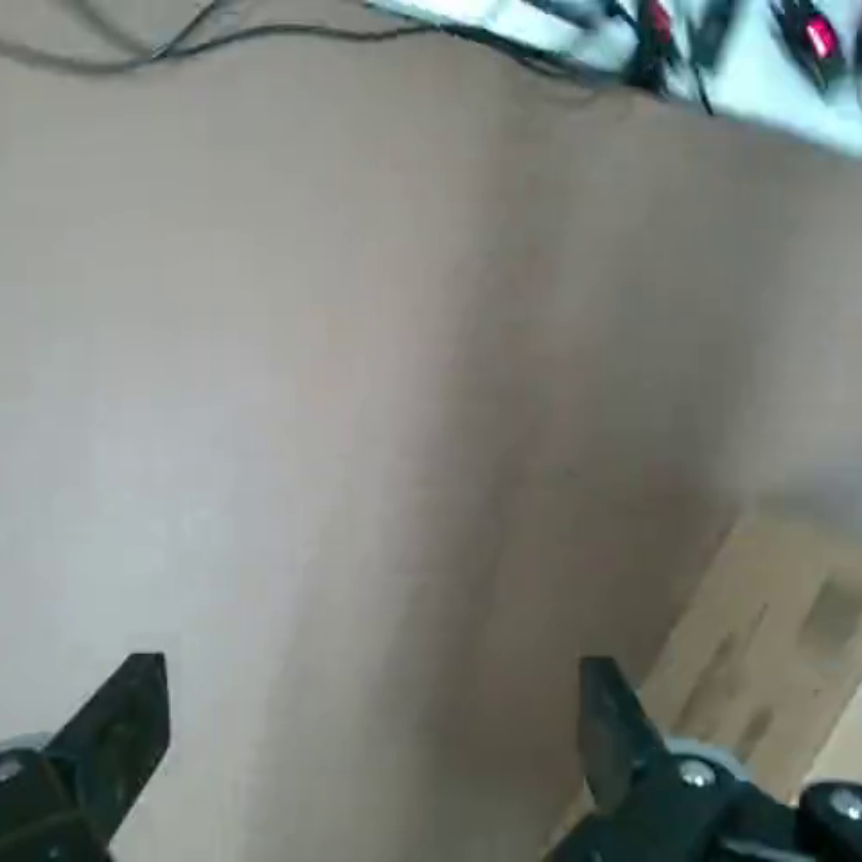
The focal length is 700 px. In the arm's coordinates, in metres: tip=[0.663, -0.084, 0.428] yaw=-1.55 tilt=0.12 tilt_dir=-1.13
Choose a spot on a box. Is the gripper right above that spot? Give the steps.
Box: at (807, 656)
Where the gripper would land: (357, 462)
Error right in the image ≈ 0.302 m
Error up in the image ≈ -0.122 m
Image right, in the arm's axes = (cos(yaw), sin(yaw)) = (cos(-1.55), sin(-1.55)) = (0.021, -1.000)
Image up, in the arm's axes = (-sin(yaw), cos(yaw)) = (1.000, 0.021)
Move = error right × image right + error up × image up = 0.302 × (0.021, -1.000) + (-0.122) × (1.000, 0.021) = (-0.116, -0.305) m
New position = tip + move = (0.663, -0.084) + (-0.116, -0.305) = (0.547, -0.389) m
Distance to move = √((-0.116)² + (-0.305)²) = 0.326 m
Lined up (within 0.02 m)? 0.326 ≥ 0.02, so no
